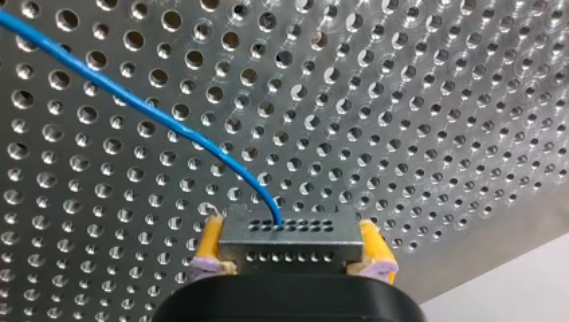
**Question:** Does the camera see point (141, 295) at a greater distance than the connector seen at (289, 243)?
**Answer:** yes

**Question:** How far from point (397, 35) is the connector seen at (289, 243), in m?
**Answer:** roughly 0.156 m

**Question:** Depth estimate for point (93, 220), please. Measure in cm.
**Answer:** Maybe 23.3 cm.

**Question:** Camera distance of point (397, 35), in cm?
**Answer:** Close to 22.1 cm.

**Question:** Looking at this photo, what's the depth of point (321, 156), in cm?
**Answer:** Its depth is about 24.3 cm.

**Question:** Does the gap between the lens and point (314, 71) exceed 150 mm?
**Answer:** yes

